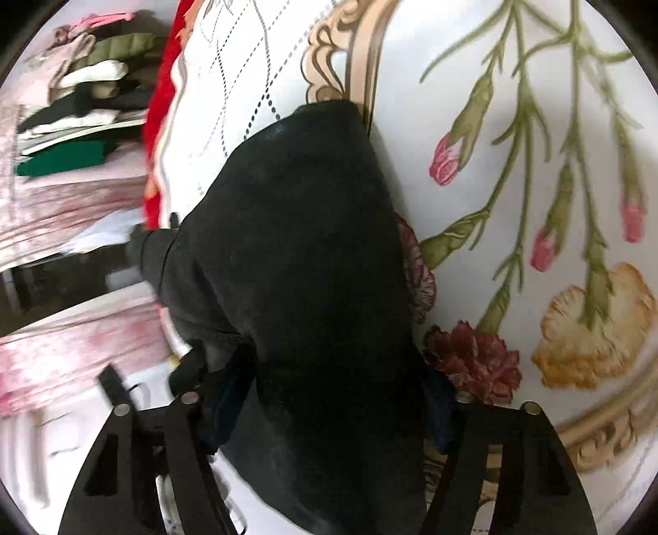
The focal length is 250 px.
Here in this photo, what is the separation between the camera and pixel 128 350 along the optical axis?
4.875 ft

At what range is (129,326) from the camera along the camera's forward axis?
1507 mm
